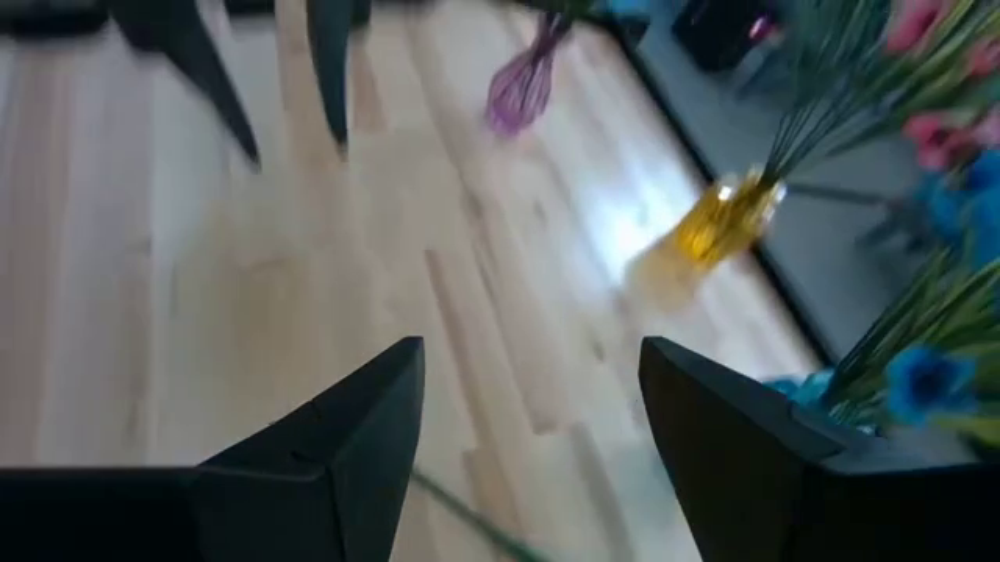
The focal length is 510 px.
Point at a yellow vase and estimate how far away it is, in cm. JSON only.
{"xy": [724, 225], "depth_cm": 50.5}
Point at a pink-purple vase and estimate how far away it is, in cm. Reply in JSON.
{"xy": [522, 80], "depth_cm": 48.9}
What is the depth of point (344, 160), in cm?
41.5
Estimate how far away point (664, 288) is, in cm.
49.5
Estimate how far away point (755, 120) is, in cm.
302.4
